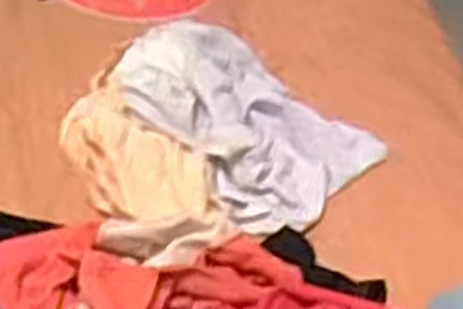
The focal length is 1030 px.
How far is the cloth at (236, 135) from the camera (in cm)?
91.0
